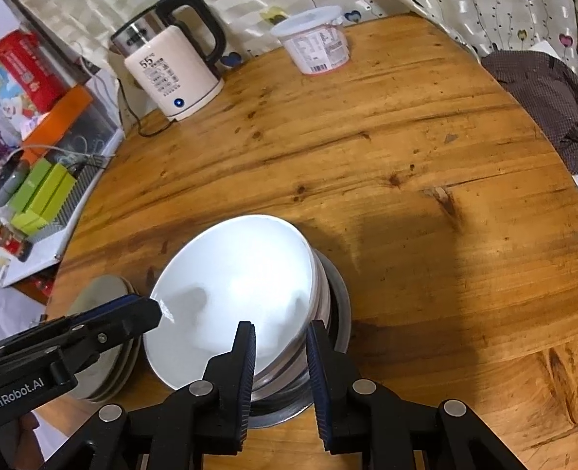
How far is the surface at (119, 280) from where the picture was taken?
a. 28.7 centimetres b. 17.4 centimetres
a
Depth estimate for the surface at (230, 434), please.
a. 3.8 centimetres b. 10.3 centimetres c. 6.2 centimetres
c
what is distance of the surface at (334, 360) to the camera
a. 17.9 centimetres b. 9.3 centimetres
b
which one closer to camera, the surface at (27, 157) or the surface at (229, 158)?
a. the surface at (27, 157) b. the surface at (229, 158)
b
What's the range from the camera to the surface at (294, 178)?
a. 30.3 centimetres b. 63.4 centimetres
a
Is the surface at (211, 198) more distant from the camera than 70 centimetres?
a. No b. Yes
a
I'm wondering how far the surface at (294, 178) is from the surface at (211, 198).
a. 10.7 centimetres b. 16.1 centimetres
a
